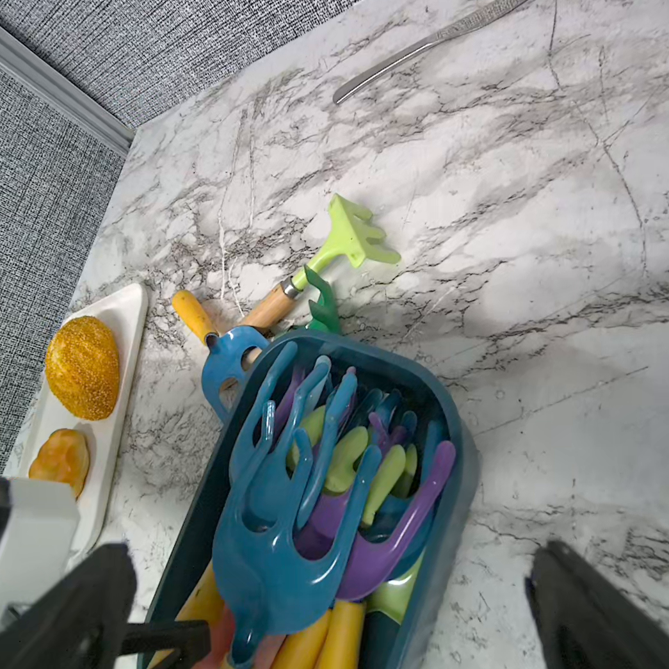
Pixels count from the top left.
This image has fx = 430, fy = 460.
- what in-plane offset gets the end effector aligned with the dark teal storage box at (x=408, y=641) in the wrist cam view
In centimetres, please. Count right and down as positive.
= [3.3, 11.3]
- how much left or right till im lined up with the yellow handle at (x=186, y=305)
In centimetres, please. Use signs: + is right.
= -15.9
- How far ahead of your fingertips is the dark teal storage box, counting only the way the gripper faces (centimetres)?
= 5.0
- Robot, how far forward along the gripper's pointing direction is the yellow handle at (x=186, y=305) from your fingertips (centimetres)?
= 36.4
